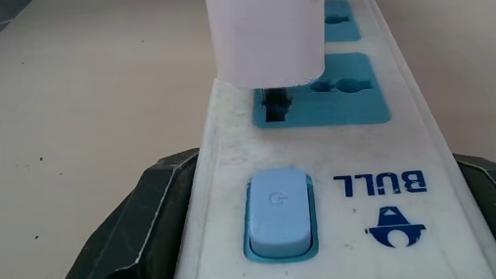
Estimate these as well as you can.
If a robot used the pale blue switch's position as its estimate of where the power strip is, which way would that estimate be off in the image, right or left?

left

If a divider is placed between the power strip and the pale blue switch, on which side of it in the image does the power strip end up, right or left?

right

